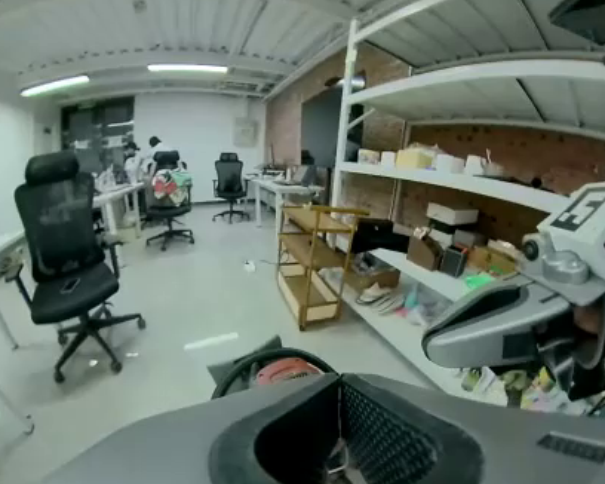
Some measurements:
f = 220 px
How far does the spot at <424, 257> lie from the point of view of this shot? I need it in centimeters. approx. 91.2cm
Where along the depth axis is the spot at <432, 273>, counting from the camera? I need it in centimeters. approx. 88.4cm
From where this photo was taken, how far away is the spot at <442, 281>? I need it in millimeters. approx. 830mm
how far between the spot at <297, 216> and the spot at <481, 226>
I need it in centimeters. approx. 118.7cm
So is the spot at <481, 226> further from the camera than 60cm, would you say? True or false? true
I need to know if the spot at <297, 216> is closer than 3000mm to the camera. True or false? true
